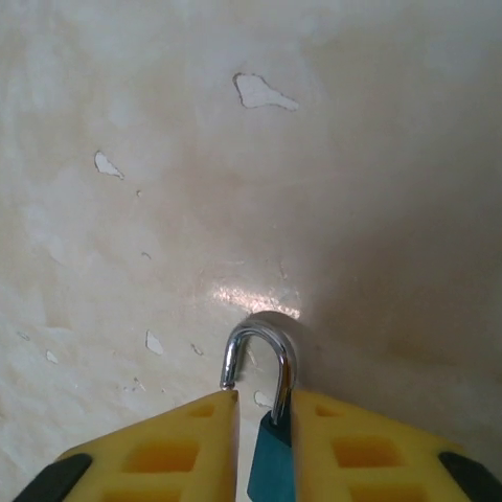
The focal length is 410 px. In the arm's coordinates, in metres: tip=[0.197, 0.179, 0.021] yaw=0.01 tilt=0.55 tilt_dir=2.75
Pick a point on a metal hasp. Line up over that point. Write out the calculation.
Metal hasp: at (249, 328)
Going straight down, the gripper lands at: (278, 397)
Error right in the picture ≈ -0.009 m
Error up in the picture ≈ 0.015 m
Picture right, in the arm's axes = (cos(yaw), sin(yaw)) = (cos(0.01), sin(0.01)) = (1.000, 0.010)
Picture up, in the arm's axes = (-sin(yaw), cos(yaw)) = (-0.010, 1.000)
Move = error right × picture right + error up × picture up = -0.009 × (1.000, 0.010) + 0.015 × (-0.010, 1.000) = (-0.009, 0.015) m
New position = tip + move = (0.197, 0.179) + (-0.009, 0.015) = (0.188, 0.194) m
Length of the move = √((-0.009)² + 0.015²) = 0.017 m
Lined up already (within 0.02 m)? 0.017 < 0.02, so yes
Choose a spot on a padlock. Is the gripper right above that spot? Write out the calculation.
Padlock: at (273, 475)
Going straight down, the gripper lands at: (278, 397)
Error right in the picture ≈ 0.003 m
Error up in the picture ≈ -0.016 m
Picture right, in the arm's axes = (cos(yaw), sin(yaw)) = (cos(0.01), sin(0.01)) = (1.000, 0.010)
Picture up, in the arm's axes = (-sin(yaw), cos(yaw)) = (-0.010, 1.000)
Move = error right × picture right + error up × picture up = 0.003 × (1.000, 0.010) + (-0.016) × (-0.010, 1.000) = (0.003, -0.016) m
New position = tip + move = (0.197, 0.179) + (0.003, -0.016) = (0.200, 0.163) m
Length of the move = √(0.003² + (-0.016)²) = 0.016 m
Lined up (within 0.02 m)? 0.016 < 0.02, so yes
